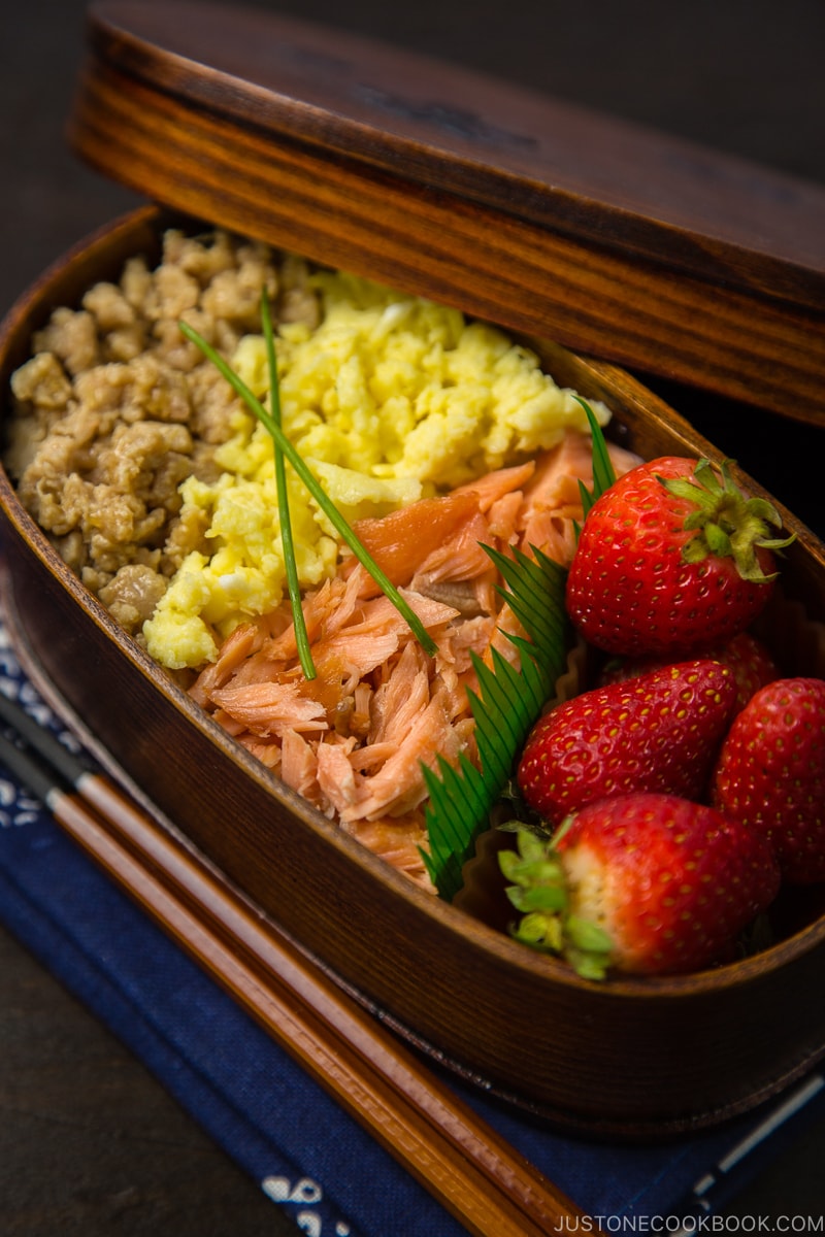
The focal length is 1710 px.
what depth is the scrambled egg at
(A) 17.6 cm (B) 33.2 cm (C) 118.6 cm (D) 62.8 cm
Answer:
B
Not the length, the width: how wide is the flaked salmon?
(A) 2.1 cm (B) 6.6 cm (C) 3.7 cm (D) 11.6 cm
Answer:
C
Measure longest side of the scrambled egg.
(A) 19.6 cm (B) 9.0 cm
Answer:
B
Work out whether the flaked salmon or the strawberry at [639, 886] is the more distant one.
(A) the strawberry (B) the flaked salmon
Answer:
B
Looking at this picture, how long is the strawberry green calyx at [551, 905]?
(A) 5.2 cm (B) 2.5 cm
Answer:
B
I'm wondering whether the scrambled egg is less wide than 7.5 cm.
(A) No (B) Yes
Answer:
B
